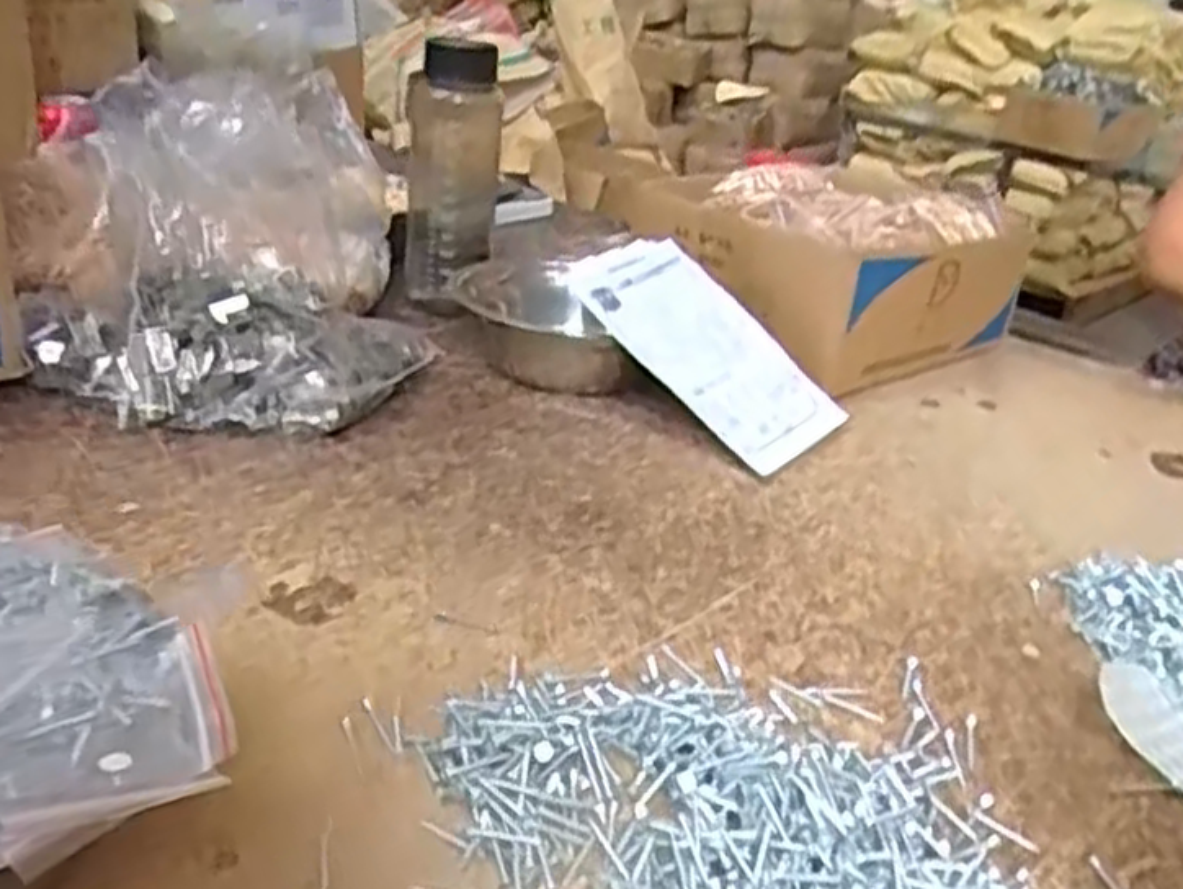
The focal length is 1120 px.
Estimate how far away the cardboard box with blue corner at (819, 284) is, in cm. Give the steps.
Edge pixels: (609, 189), (1033, 241)
Real size ≈ 40.3 cm
Apparent size = √((1033 - 609)² + (241 - 189)²) = 427 px
Depth = focal length × real size / apparent size = 1120 × 40.3 / 427 = 105.7 cm
